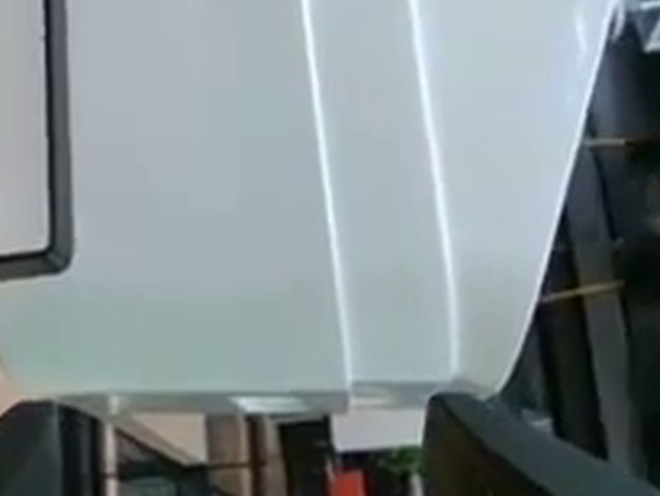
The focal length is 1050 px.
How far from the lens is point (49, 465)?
0.296ft

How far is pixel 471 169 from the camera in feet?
0.782

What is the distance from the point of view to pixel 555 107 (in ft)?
0.784

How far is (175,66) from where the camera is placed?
0.727 feet

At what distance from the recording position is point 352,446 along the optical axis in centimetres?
245.4

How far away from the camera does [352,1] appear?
0.229 m

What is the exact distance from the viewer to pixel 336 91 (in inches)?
8.95

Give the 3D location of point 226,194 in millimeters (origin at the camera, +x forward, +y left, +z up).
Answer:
(225, 23, 11)

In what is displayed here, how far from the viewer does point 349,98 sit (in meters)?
0.228

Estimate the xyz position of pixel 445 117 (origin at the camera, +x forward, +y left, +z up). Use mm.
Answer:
(236, -24, 28)

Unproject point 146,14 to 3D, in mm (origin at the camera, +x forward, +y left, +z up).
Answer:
(220, 40, 50)

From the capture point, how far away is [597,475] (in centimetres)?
8.9
